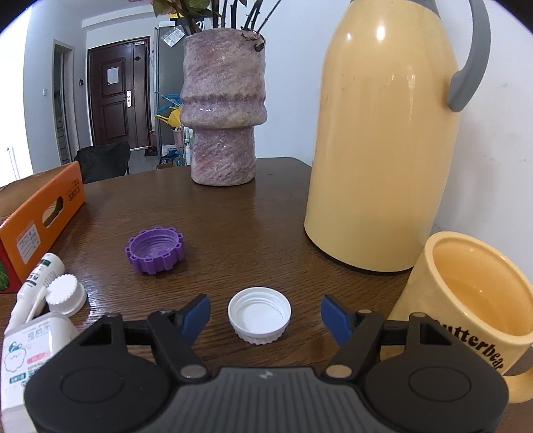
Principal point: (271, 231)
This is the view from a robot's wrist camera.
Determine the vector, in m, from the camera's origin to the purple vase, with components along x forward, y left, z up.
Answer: (0.295, 0.060, 0.175)
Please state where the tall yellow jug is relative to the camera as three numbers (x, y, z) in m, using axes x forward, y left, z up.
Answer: (0.156, -0.085, 0.079)
